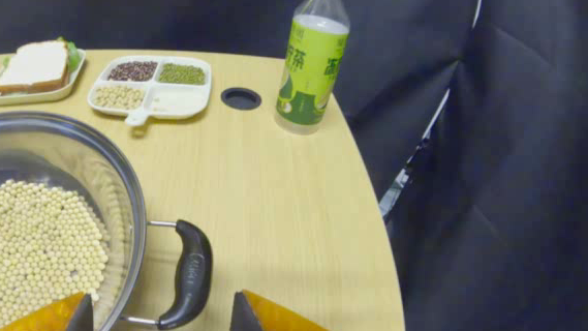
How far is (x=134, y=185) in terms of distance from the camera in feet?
0.638

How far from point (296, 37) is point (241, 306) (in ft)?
0.966

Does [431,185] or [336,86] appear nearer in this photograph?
[336,86]

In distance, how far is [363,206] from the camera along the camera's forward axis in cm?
34.7

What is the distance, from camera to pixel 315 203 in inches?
13.17

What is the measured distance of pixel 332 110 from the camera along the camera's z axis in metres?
0.469

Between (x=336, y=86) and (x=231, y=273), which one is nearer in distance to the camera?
(x=231, y=273)

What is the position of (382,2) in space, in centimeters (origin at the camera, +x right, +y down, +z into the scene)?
(22.4, -37.2, 61.3)

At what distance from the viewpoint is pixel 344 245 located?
305mm

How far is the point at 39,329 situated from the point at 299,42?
341 mm

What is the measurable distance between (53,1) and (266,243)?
2.151 feet

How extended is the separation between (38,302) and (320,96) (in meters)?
0.358

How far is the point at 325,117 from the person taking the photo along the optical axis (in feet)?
1.475

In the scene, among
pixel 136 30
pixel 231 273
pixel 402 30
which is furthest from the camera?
pixel 402 30

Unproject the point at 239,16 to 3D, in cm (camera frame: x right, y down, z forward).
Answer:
(-8.4, -33.6, 59.9)

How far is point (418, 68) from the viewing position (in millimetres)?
728

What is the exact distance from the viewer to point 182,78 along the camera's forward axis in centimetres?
43.5

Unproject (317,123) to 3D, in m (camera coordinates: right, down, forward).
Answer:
(0.031, -0.057, 0.409)

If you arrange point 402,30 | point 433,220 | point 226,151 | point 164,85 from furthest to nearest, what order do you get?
point 433,220 → point 402,30 → point 164,85 → point 226,151

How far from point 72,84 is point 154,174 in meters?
0.226

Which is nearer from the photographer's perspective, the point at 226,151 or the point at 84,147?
the point at 84,147

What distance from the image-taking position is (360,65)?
0.712m

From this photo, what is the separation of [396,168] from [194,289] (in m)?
0.885
